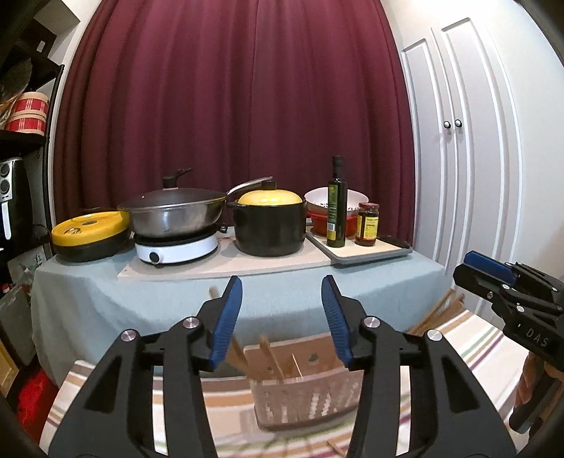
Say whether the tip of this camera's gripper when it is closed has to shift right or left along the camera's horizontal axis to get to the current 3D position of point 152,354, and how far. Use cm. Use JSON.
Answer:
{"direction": "left", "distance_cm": 5.1}

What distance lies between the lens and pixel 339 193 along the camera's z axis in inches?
23.32

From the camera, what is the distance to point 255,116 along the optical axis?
2.692 ft

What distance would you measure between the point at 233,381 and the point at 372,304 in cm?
37.2

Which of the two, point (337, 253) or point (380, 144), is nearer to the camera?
point (337, 253)

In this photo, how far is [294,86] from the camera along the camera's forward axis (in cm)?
81.0

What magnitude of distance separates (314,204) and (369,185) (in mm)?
447

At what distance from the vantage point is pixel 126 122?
665 millimetres

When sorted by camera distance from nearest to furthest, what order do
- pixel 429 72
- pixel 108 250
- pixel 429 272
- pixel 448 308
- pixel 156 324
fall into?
pixel 448 308, pixel 156 324, pixel 108 250, pixel 429 272, pixel 429 72

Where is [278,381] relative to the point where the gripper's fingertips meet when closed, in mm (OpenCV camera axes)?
(-4, 124, 53)

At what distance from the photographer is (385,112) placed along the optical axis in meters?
0.82

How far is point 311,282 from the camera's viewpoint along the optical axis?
1.677 ft

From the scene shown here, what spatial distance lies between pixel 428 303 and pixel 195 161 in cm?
102.6

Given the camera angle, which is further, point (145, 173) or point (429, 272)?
point (145, 173)

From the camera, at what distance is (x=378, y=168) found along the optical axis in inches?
37.16

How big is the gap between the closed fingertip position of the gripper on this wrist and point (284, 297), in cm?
35.9

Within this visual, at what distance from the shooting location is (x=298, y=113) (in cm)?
85.9

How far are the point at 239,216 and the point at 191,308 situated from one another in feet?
0.91

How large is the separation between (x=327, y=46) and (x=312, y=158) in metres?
0.60

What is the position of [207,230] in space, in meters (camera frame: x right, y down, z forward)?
(-0.203, 0.007, 0.563)

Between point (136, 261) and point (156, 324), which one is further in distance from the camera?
point (136, 261)

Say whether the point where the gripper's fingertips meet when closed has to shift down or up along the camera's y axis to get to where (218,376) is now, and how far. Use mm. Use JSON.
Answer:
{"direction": "down", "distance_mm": 260}

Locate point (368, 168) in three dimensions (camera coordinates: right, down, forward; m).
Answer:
(0.422, -0.293, 0.981)

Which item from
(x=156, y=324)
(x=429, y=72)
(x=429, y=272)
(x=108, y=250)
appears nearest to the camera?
(x=156, y=324)

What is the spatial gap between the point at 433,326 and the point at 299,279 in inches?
13.92

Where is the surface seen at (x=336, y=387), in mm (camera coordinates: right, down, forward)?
(64, 191, 203)

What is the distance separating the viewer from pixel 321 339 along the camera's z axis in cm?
25.6
